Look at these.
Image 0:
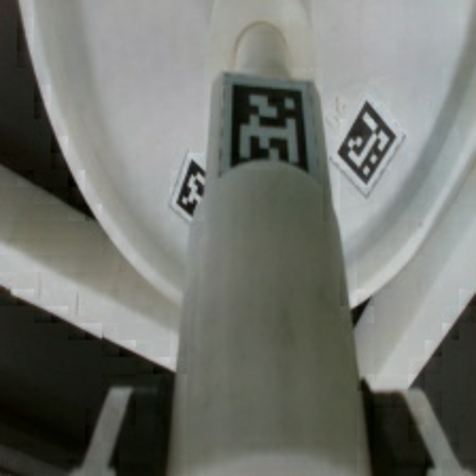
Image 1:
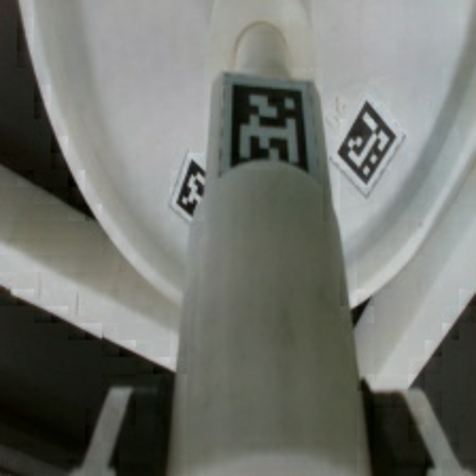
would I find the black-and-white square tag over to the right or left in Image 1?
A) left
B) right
B) right
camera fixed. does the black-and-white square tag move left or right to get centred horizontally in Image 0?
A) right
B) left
B) left
